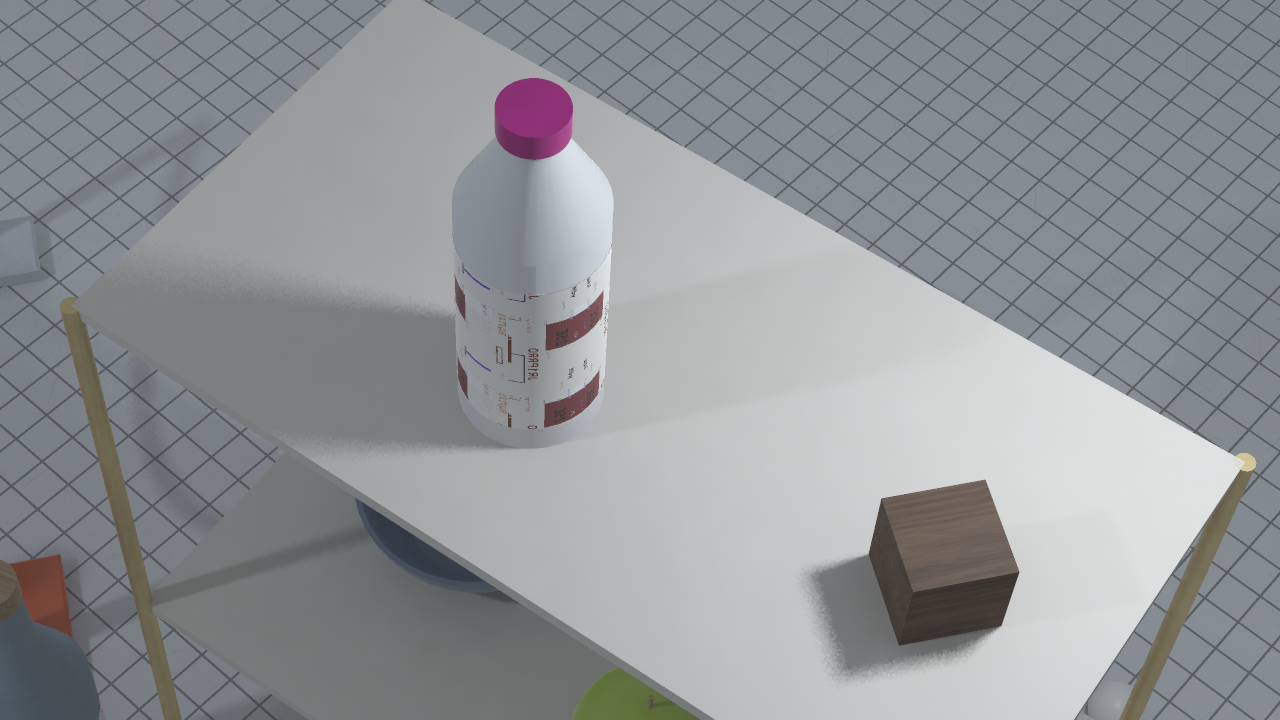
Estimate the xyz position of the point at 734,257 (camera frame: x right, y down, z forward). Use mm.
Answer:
(44, -47, 1144)

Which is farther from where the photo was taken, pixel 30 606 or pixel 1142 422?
pixel 30 606

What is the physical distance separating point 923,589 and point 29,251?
0.99 meters

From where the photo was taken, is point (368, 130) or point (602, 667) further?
point (602, 667)

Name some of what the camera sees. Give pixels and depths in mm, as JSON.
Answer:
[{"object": "cube", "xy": [942, 562], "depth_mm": 1003}]

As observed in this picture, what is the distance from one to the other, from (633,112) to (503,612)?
2.177ft

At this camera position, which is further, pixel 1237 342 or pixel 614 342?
pixel 1237 342

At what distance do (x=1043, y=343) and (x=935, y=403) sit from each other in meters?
0.72

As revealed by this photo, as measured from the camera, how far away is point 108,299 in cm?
111.6

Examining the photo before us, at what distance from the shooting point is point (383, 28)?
1217 millimetres

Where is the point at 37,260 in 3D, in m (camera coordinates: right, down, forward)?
(-0.436, -0.072, 1.790)

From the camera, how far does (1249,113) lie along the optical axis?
193.8cm

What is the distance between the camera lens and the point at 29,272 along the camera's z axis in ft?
5.85

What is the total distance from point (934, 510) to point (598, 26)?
3.319 feet

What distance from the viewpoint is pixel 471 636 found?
4.364ft

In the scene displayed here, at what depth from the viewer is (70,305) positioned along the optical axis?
1113mm

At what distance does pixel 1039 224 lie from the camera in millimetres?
1865

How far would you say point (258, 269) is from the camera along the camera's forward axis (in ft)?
3.70
